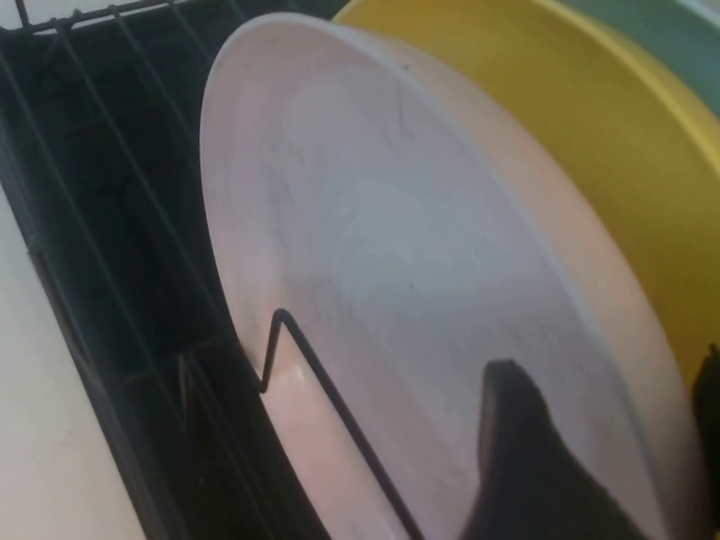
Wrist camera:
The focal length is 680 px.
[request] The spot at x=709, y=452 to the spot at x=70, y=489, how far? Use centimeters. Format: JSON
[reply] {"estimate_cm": 23.0}
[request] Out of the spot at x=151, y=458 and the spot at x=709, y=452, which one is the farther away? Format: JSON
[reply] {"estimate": "spot at x=151, y=458"}
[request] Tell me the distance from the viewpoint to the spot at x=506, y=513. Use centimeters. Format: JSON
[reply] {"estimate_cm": 6.9}
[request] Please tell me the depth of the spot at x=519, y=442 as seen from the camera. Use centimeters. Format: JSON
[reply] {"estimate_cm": 8.5}
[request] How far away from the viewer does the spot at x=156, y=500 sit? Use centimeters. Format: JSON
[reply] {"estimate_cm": 25.0}
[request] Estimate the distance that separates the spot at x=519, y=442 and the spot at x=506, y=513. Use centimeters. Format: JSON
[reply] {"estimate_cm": 1.7}
